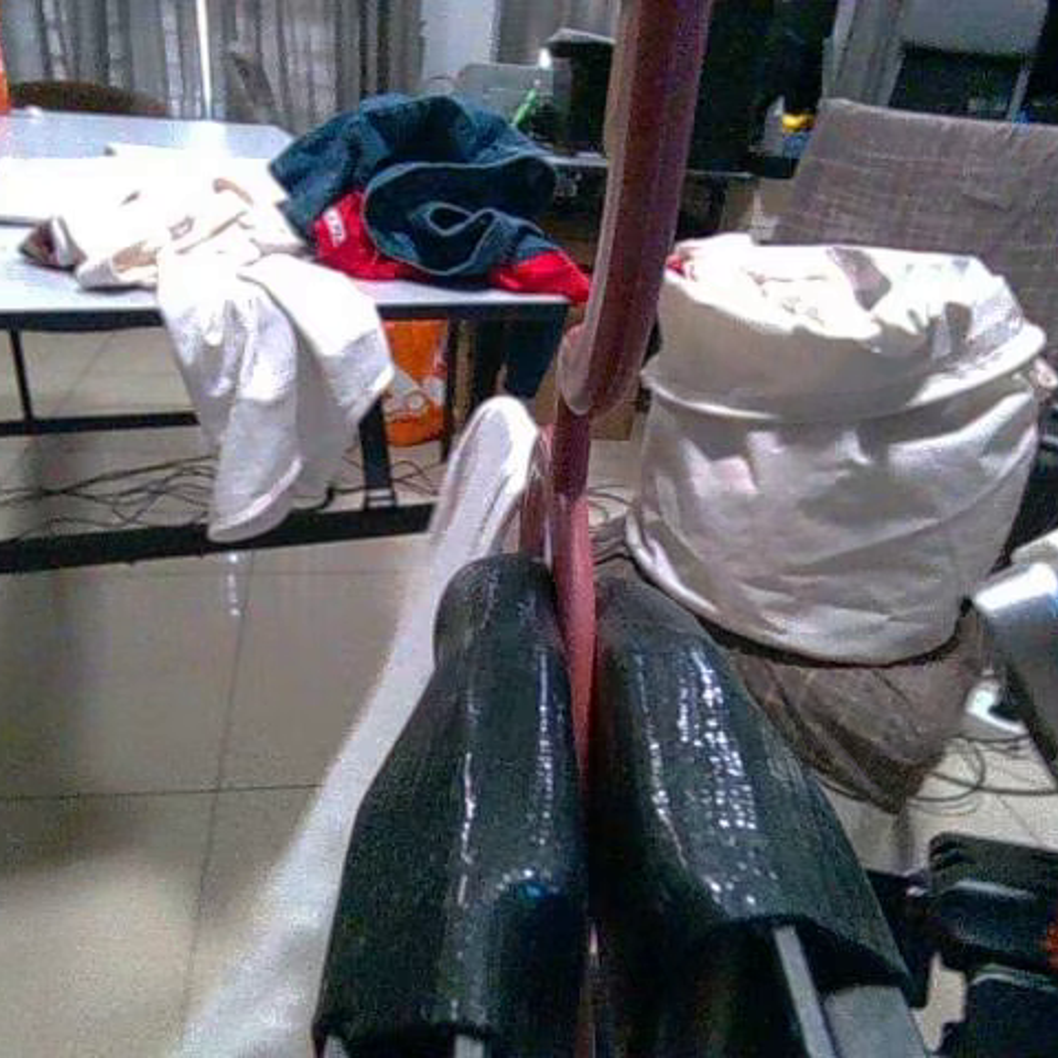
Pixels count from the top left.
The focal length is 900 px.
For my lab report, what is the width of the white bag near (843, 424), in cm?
34.3 cm
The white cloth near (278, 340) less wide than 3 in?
no
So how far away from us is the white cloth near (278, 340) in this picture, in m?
0.685 m, roughly.
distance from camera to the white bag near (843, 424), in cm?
About 75.6 cm.
